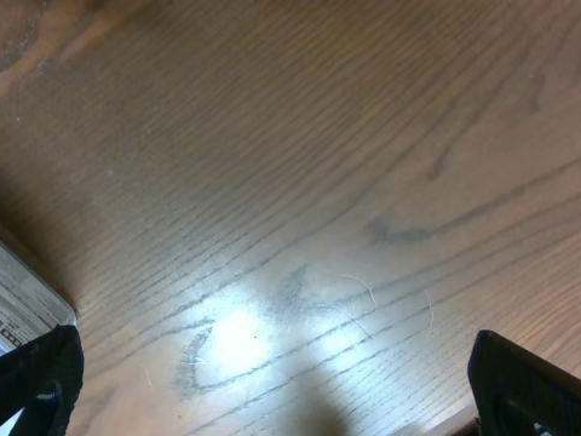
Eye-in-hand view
the spot at pixel column 521, row 145 depth estimate - 26 cm
camera range to the spot at pixel column 142, row 165 - 23 cm
the spot at pixel column 424, row 251 z distance from camera - 27 cm
